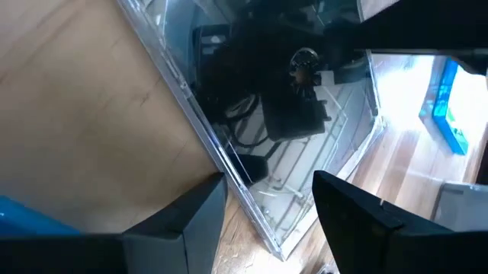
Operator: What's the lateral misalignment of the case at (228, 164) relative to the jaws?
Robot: Left 1.8 centimeters.
